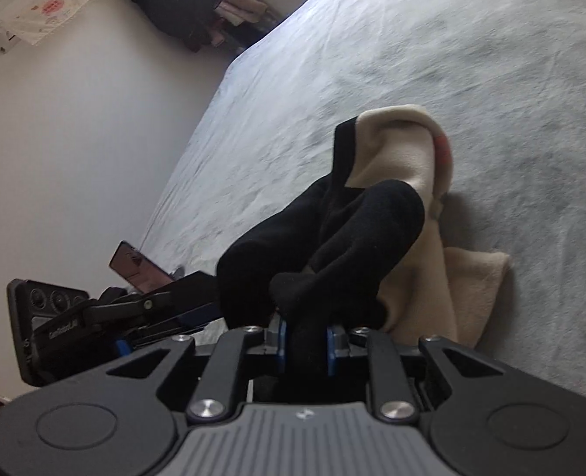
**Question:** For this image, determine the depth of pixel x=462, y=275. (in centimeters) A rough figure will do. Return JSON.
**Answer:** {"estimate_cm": 18}

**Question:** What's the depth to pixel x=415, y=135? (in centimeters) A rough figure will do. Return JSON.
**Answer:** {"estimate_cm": 16}

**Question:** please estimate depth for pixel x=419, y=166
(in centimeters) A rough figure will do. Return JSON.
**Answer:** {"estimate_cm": 15}

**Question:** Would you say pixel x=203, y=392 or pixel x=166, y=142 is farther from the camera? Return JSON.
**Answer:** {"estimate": "pixel x=166, y=142"}

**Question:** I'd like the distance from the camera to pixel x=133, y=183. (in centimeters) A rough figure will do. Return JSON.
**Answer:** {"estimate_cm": 184}

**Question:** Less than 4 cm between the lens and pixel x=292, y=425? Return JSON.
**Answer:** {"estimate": false}

